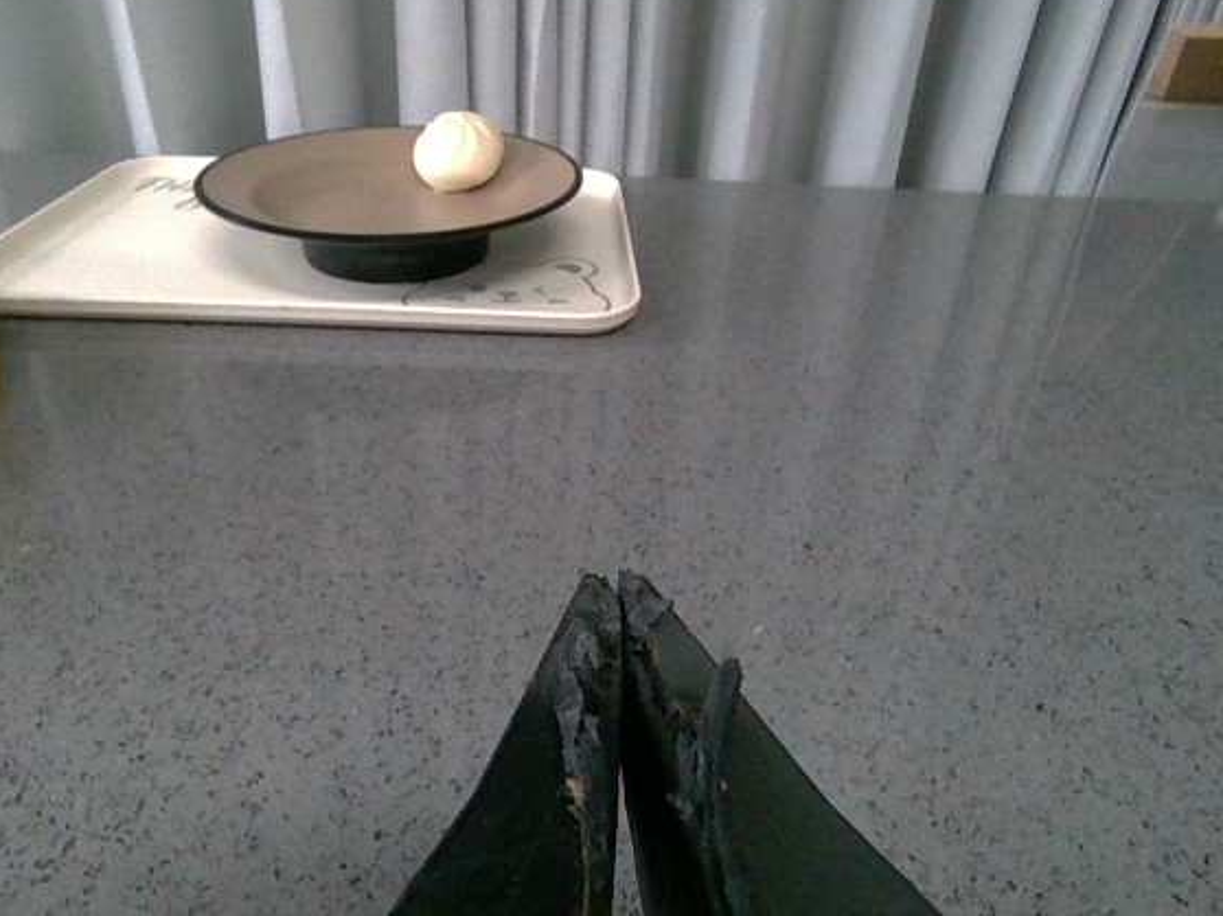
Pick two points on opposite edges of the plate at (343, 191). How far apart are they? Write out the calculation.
Physical span ≈ 19.3 cm
Edges: (204, 204), (562, 204)
Span in the image = 562 - 204 = 358 px
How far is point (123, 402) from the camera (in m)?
0.394
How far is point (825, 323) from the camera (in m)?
0.474
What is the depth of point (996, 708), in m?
0.245
